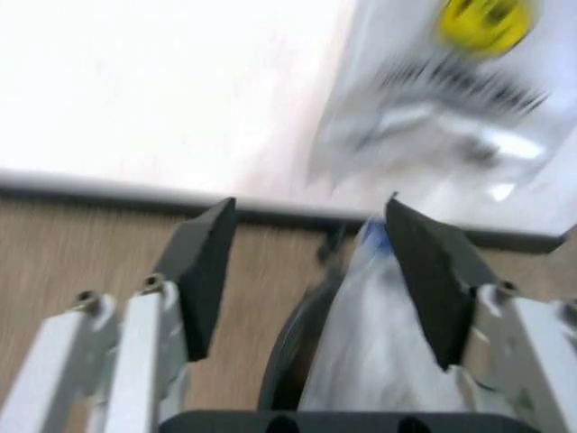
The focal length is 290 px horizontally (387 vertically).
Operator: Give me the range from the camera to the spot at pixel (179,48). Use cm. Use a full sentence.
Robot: The depth of the spot at pixel (179,48) is 33.9 centimetres.
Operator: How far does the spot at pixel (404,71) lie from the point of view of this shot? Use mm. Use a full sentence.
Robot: The range from the camera to the spot at pixel (404,71) is 329 millimetres.
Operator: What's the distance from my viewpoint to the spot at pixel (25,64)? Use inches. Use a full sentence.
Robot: The distance between the lens and the spot at pixel (25,64) is 13.3 inches.
